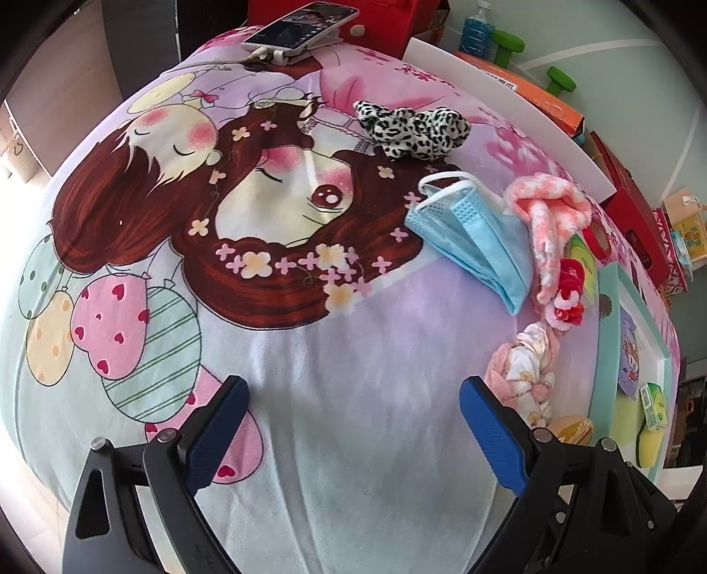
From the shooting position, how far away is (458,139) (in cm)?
16.3

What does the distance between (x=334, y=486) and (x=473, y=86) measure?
46.4 centimetres

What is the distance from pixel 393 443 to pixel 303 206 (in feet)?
0.456

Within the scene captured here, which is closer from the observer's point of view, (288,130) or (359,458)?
(359,458)

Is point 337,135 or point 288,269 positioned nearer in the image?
point 288,269

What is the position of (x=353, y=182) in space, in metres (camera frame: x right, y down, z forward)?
(0.001, -0.078, 0.162)

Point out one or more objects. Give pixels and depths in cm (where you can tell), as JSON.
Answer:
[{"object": "phone", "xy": [300, 26]}, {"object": "mask", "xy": [475, 236], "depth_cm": 13.2}]

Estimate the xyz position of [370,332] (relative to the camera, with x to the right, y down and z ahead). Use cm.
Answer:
(0.9, 1.4, 13.7)

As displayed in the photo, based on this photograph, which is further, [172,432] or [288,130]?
[288,130]

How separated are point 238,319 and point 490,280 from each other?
5.53 inches

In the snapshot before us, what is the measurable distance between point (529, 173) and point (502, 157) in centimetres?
3.9

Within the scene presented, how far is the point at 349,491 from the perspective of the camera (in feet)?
0.368

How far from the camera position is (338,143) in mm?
170

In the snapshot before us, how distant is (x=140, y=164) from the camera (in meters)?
0.127

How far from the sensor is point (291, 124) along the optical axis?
0.542 feet

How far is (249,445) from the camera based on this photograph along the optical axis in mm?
110

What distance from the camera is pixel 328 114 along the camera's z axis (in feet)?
0.586

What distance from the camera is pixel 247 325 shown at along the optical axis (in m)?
0.125
